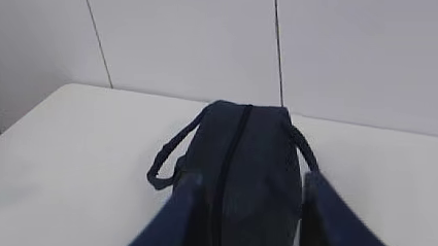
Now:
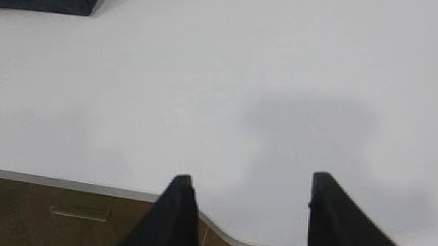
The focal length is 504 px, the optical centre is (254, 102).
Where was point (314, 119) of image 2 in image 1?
out of view
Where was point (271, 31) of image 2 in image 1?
out of view
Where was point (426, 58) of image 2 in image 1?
out of view
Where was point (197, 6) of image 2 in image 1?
out of view
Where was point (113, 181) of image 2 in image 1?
out of view
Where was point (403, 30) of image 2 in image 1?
out of view
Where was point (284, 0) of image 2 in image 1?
out of view
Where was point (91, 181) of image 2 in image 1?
out of view
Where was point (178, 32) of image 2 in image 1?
out of view
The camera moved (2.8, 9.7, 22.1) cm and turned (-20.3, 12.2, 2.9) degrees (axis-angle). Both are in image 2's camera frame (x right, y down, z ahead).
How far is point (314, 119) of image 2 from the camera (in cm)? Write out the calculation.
Same point in image 1: out of view, so can't triangulate
Estimated depth ≈ 40.6 cm
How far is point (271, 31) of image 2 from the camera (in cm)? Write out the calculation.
Same point in image 1: out of view, so can't triangulate
Estimated depth ≈ 45.8 cm
